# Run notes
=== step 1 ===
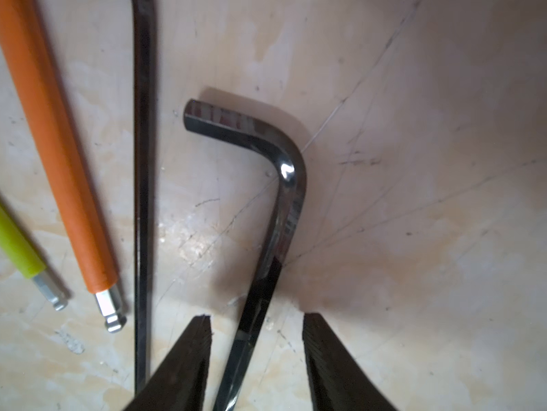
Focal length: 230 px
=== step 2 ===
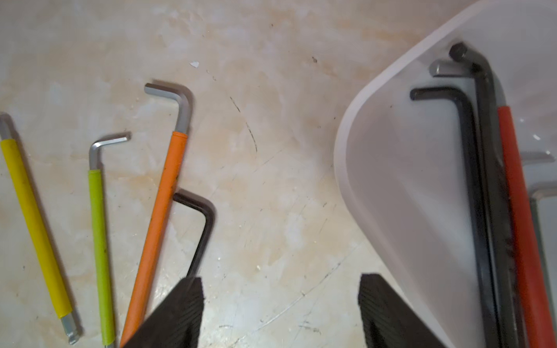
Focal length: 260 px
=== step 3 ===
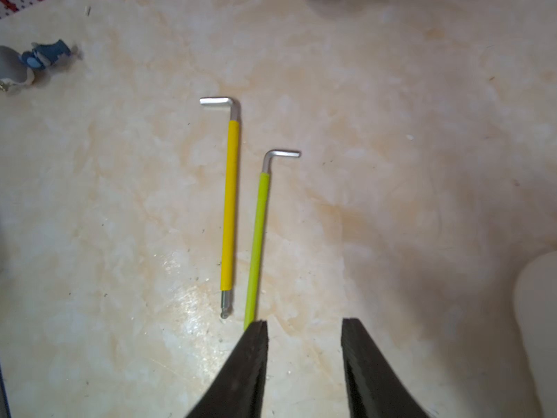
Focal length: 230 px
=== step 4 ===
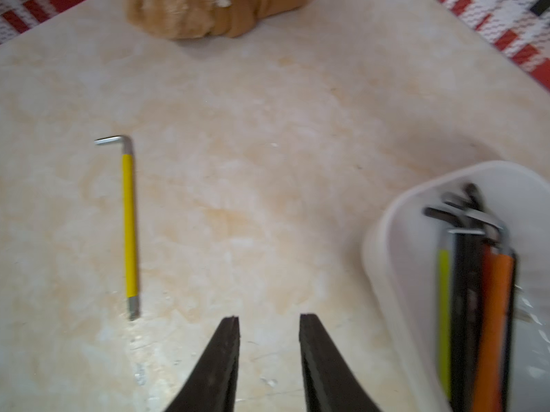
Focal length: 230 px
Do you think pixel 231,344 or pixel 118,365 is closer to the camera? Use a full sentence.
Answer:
Between pixel 231,344 and pixel 118,365, the lens is nearest to pixel 231,344.
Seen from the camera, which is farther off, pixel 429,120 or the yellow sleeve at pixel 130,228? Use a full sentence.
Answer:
From the camera's viewpoint, the farther of pixel 429,120 and the yellow sleeve at pixel 130,228 is pixel 429,120.
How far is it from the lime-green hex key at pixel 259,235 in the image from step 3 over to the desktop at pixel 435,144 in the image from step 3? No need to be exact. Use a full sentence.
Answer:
The vector from the lime-green hex key at pixel 259,235 in the image from step 3 to the desktop at pixel 435,144 in the image from step 3 has a length of 18 cm.
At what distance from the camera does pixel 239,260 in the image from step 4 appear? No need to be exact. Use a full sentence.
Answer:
The camera sees pixel 239,260 in the image from step 4 at a depth of 23 cm.
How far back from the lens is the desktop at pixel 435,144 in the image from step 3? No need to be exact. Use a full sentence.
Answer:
The z-distance from the camera to the desktop at pixel 435,144 in the image from step 3 is 20 cm.
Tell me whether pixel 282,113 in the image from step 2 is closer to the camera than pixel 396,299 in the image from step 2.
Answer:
nope
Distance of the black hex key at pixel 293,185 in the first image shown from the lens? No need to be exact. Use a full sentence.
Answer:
The z-distance from the camera to the black hex key at pixel 293,185 in the first image shown is 8 cm.
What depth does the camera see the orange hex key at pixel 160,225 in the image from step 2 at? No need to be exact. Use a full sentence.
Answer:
The camera depth at the orange hex key at pixel 160,225 in the image from step 2 is 20 cm.
